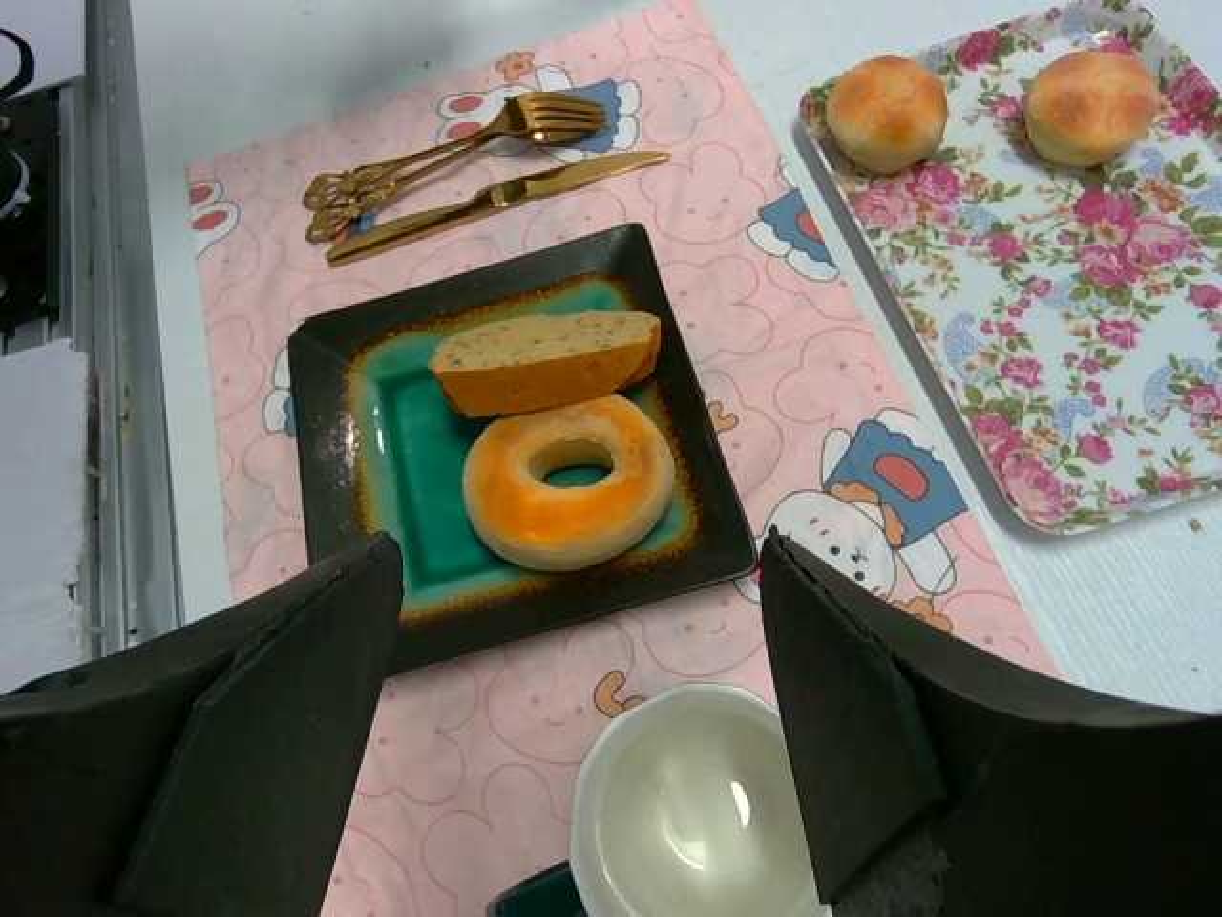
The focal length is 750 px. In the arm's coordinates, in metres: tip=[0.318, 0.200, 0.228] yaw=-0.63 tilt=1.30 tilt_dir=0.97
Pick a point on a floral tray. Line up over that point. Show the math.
Floral tray: at (1058, 291)
Going straight down, the gripper lands at: (641, 690)
Error right in the picture ≈ 0.220 m
Error up in the picture ≈ 0.199 m
Picture right, in the arm's axes = (cos(yaw), sin(yaw)) = (cos(-0.63), sin(-0.63)) = (0.808, -0.589)
Picture up, in the arm's axes = (-sin(yaw), cos(yaw)) = (0.589, 0.808)
Move = error right × picture right + error up × picture up = 0.220 × (0.808, -0.589) + 0.199 × (0.589, 0.808) = (0.295, 0.031) m
New position = tip + move = (0.318, 0.200) + (0.295, 0.031) = (0.613, 0.231) m
Length of the move = √(0.295² + 0.031²) = 0.297 m
Lined up to begin with (within 0.02 m)? 0.297 ≥ 0.02, so no
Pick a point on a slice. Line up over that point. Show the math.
Slice: at (524, 363)
Going straight down, the gripper lands at: (641, 690)
Error right in the picture ≈ -0.047 m
Error up in the picture ≈ 0.133 m
Picture right, in the arm's axes = (cos(yaw), sin(yaw)) = (cos(-0.63), sin(-0.63)) = (0.808, -0.589)
Picture up, in the arm's axes = (-sin(yaw), cos(yaw)) = (0.589, 0.808)
Move = error right × picture right + error up × picture up = -0.047 × (0.808, -0.589) + 0.133 × (0.589, 0.808) = (0.040, 0.135) m
New position = tip + move = (0.318, 0.200) + (0.040, 0.135) = (0.358, 0.335) m
Length of the move = √(0.040² + 0.135²) = 0.141 m
Lined up to begin with (within 0.02 m)? 0.141 ≥ 0.02, so no
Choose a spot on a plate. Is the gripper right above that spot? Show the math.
Plate: at (384, 444)
Going straight down, the gripper lands at: (641, 690)
Error right in the picture ≈ -0.134 m
Error up in the picture ≈ 0.125 m
Picture right, in the arm's axes = (cos(yaw), sin(yaw)) = (cos(-0.63), sin(-0.63)) = (0.808, -0.589)
Picture up, in the arm's axes = (-sin(yaw), cos(yaw)) = (0.589, 0.808)
Move = error right × picture right + error up × picture up = -0.134 × (0.808, -0.589) + 0.125 × (0.589, 0.808) = (-0.035, 0.180) m
New position = tip + move = (0.318, 0.200) + (-0.035, 0.180) = (0.283, 0.380) m
Length of the move = √((-0.035)² + 0.180²) = 0.183 m
Lined up (within 0.02 m)? 0.183 ≥ 0.02, so no
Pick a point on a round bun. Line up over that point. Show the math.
Round bun: at (884, 115)
Going straight down, the gripper lands at: (641, 690)
Error right in the picture ≈ 0.136 m
Error up in the picture ≈ 0.292 m
Picture right, in the arm's axes = (cos(yaw), sin(yaw)) = (cos(-0.63), sin(-0.63)) = (0.808, -0.589)
Picture up, in the arm's axes = (-sin(yaw), cos(yaw)) = (0.589, 0.808)
Move = error right × picture right + error up × picture up = 0.136 × (0.808, -0.589) + 0.292 × (0.589, 0.808) = (0.282, 0.156) m
New position = tip + move = (0.318, 0.200) + (0.282, 0.156) = (0.600, 0.356) m
Length of the move = √(0.282² + 0.156²) = 0.322 m
Lined up to begin with (within 0.02 m)? 0.322 ≥ 0.02, so no
